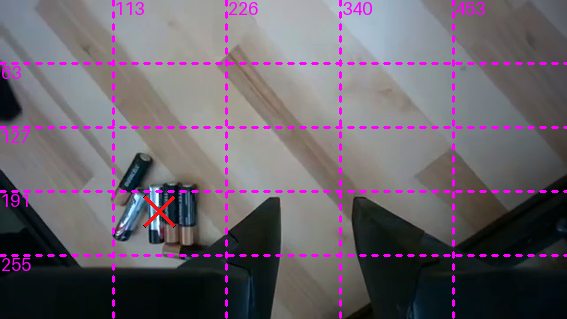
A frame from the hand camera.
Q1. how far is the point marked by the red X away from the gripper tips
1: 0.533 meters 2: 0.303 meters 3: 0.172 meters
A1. 3

